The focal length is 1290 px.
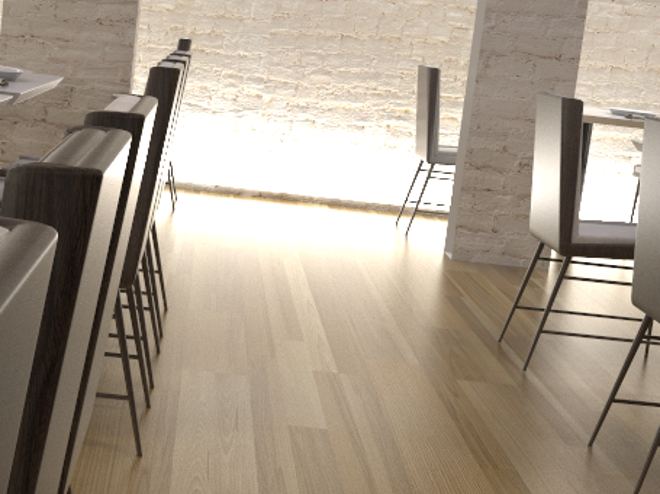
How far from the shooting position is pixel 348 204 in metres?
7.73

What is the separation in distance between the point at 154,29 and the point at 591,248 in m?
3.95

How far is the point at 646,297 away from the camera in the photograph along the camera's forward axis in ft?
11.0

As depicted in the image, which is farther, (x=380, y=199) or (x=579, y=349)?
(x=380, y=199)

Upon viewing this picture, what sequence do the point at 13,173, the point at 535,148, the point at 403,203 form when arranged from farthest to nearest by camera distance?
the point at 403,203 → the point at 535,148 → the point at 13,173

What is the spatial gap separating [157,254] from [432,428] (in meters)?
1.35

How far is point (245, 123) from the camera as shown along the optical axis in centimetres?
759

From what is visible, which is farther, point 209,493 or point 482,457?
point 482,457

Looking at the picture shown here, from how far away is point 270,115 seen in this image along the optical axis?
7.59 metres

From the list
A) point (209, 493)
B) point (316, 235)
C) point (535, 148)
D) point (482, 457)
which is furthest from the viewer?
point (316, 235)

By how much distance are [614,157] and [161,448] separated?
208 inches

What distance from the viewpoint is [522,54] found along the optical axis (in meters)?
6.16

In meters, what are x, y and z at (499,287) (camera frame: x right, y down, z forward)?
(0.75, 0.18, 5.72)

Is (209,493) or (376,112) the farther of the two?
(376,112)

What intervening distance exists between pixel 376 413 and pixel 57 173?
2.72 m

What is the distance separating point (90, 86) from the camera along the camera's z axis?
6.01 meters

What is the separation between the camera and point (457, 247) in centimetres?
630

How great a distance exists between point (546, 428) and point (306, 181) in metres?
4.19

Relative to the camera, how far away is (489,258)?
6.32 m

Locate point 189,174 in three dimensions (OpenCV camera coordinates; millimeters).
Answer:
(-838, -432, 7610)

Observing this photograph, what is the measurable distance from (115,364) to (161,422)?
1.70 feet

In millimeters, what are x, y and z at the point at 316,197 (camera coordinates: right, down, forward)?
(-80, -297, 7701)

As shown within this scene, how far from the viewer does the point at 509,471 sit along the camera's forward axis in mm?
3236
